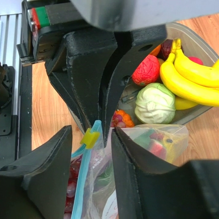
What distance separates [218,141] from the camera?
482 mm

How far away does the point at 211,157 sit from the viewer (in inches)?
18.40

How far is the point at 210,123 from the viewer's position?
49.9 centimetres

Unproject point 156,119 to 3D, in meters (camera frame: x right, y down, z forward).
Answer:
(0.095, 0.020, 0.413)

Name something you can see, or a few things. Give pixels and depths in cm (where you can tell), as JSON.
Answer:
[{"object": "cabbage", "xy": [155, 105], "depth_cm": 40.6}, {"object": "zipper", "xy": [79, 184]}]

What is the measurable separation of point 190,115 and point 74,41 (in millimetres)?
388

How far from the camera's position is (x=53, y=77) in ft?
0.54

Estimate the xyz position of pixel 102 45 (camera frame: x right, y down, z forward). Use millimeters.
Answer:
(-3, -27, 84)

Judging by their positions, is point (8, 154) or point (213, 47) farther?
point (213, 47)

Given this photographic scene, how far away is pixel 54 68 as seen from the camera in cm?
13.2

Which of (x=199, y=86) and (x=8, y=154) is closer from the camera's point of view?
(x=199, y=86)

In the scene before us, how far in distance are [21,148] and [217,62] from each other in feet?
1.60

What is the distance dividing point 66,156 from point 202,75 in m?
0.38

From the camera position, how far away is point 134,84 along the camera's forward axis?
1.693ft

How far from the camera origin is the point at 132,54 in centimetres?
10.2

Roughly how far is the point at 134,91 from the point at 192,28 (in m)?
0.29

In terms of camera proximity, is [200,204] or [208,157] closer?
[200,204]

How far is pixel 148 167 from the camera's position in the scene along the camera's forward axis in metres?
0.08
